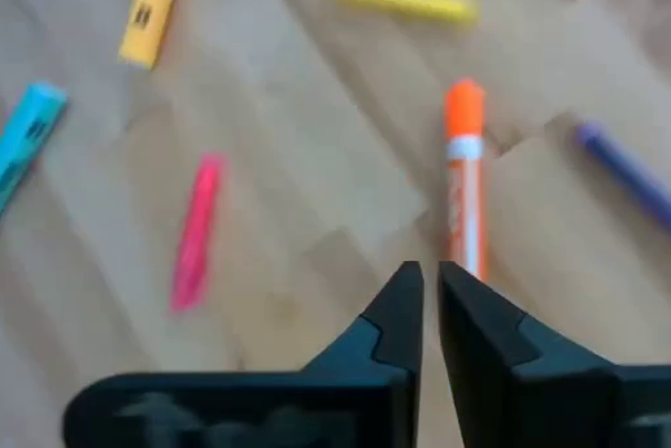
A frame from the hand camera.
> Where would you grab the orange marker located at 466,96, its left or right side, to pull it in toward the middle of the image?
left
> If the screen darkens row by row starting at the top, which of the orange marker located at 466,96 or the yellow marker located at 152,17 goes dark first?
the yellow marker
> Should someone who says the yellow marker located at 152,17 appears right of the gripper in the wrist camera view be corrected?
yes
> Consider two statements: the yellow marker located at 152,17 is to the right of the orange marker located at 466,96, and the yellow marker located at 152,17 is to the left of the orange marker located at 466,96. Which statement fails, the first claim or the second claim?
the first claim
